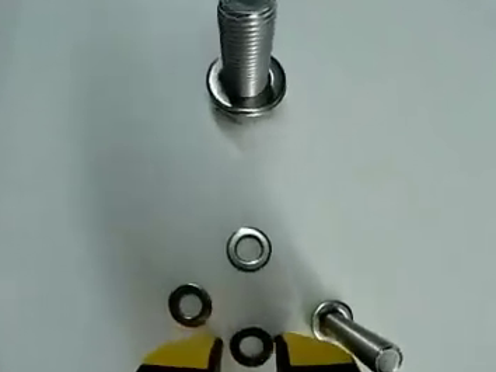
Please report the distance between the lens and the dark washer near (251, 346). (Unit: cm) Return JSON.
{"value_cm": 12.2}
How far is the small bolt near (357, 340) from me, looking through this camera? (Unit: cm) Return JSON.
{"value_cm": 8.4}
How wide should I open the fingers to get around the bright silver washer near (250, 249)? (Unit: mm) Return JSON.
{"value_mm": 20}
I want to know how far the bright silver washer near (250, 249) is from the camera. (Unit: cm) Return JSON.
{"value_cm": 13.0}
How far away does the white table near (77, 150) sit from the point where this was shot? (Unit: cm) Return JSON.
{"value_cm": 14.0}
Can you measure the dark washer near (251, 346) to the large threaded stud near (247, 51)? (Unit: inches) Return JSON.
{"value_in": 4.7}
